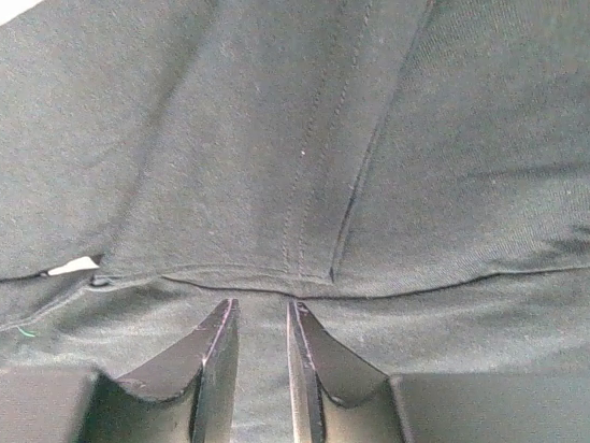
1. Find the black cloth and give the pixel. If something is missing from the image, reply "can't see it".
x=279, y=140
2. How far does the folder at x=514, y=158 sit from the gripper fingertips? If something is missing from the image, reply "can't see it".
can't see it
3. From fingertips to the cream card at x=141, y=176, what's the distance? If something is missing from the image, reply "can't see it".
can't see it
